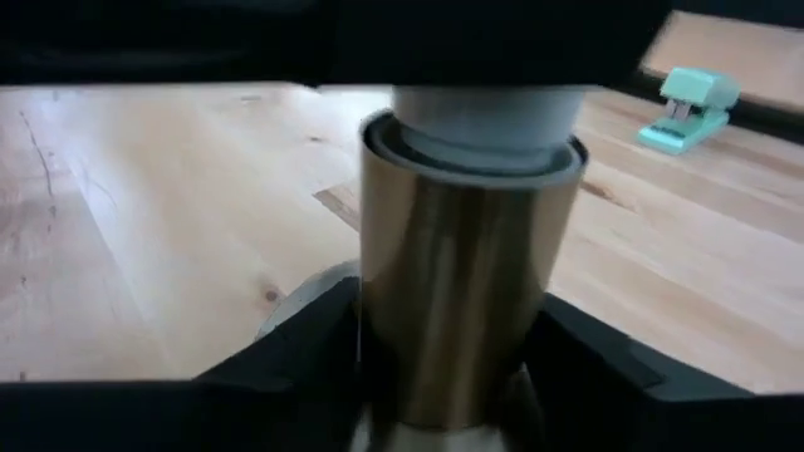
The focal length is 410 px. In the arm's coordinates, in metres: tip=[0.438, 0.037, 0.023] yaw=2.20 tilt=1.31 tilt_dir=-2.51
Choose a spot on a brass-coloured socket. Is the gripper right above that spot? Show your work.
Brass-coloured socket: at (454, 289)
Where the gripper would land: (436, 377)
Error right in the image ≈ -0.002 m
Error up in the image ≈ -0.027 m (measured in the arm's xy plane; from this camera angle, the point appears above the landing spot)
Image right, in the arm's axes = (cos(yaw), sin(yaw)) = (cos(2.20), sin(2.20)) = (-0.589, 0.808)
Image up, in the arm's axes = (-sin(yaw), cos(yaw)) = (-0.808, -0.589)
Move = error right · image right + error up · image up = -0.002 · (-0.589, 0.808) + (-0.027) · (-0.808, -0.589) = (0.023, 0.014) m
Target = tip + move = (0.438, 0.037) + (0.023, 0.014) = (0.461, 0.051) m
Distance to move = √(0.023² + 0.014²) = 0.027 m
Lined up (within 0.02 m)? 0.027 ≥ 0.02, so no
